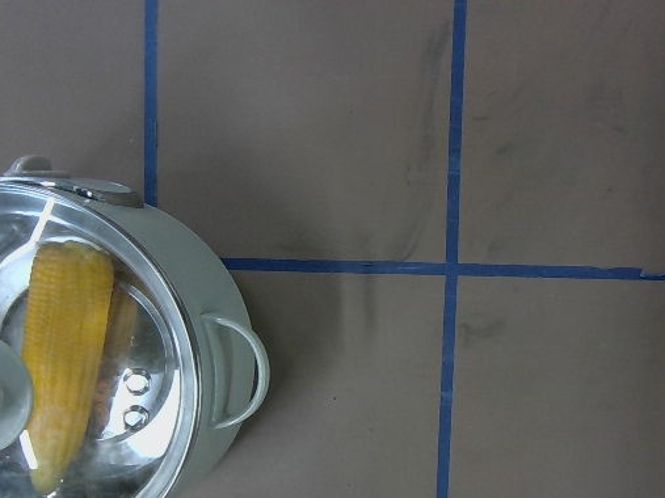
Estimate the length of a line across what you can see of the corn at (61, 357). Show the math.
True span ≈ 17.7 cm
Edge pixels: (45, 493), (76, 242)
Span in the image = √((76 − 45)² + (493 − 242)²) = 253 px
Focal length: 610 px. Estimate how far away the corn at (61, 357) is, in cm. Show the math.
Distance = focal length × true span / span in the image = 610 × 17.7 / 253 = 42.7 cm
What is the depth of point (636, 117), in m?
0.476
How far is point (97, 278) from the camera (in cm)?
40.4
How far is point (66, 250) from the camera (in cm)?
39.7
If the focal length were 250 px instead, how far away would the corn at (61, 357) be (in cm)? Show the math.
Distance = focal length × true span / span in the image = 250 × 17.7 / 253 = 17.5 cm
